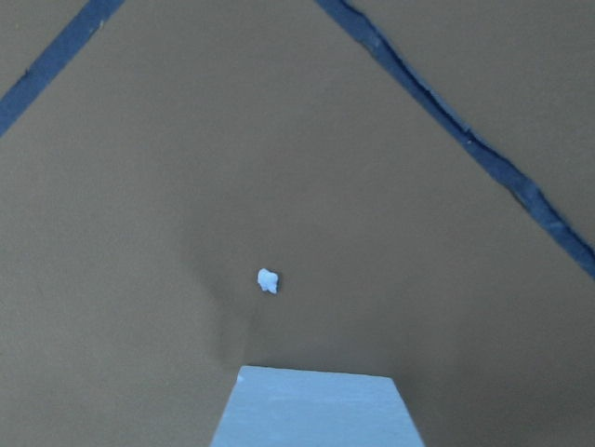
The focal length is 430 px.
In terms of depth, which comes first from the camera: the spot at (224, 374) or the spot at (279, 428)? the spot at (279, 428)
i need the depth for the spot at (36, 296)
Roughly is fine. 174 mm
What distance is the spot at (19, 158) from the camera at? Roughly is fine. 170 mm
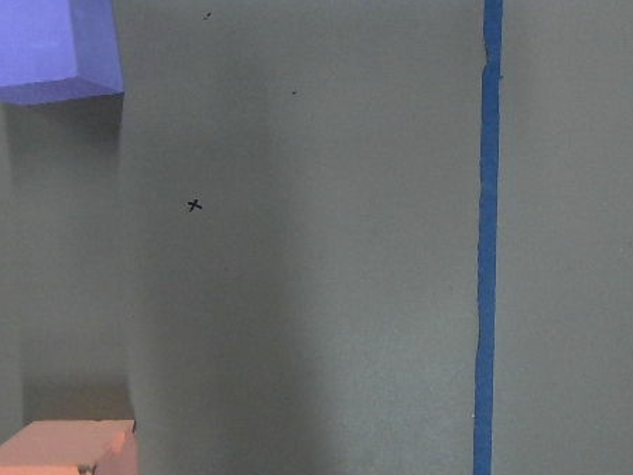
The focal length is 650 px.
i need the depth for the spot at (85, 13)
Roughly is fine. 325 mm
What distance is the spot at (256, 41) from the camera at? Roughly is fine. 361 mm
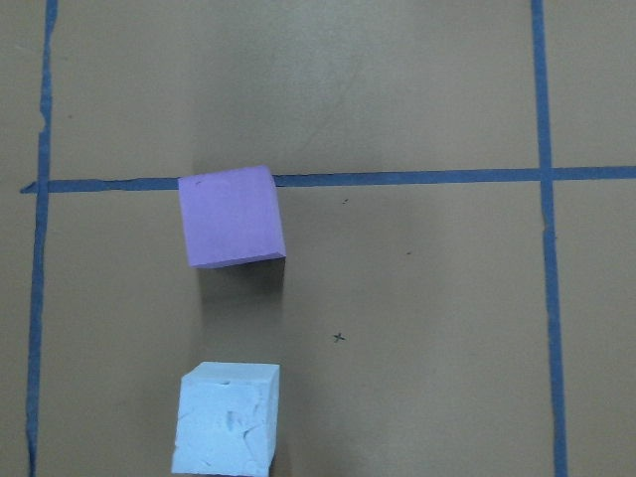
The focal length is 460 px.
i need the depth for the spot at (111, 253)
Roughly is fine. 361 mm
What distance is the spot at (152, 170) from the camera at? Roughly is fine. 366 mm
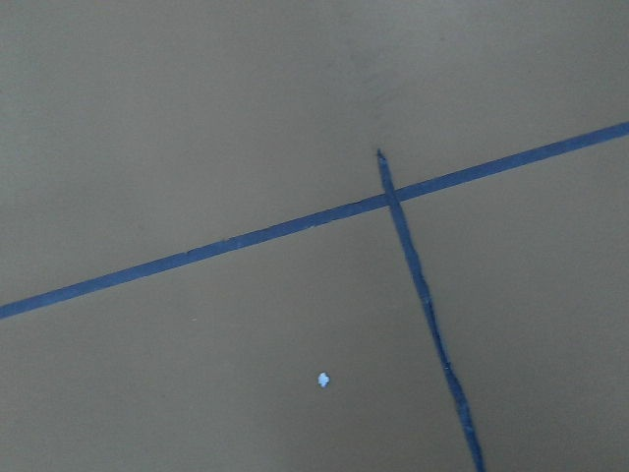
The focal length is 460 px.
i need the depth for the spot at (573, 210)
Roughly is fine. 351 mm
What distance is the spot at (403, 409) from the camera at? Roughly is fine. 344 mm
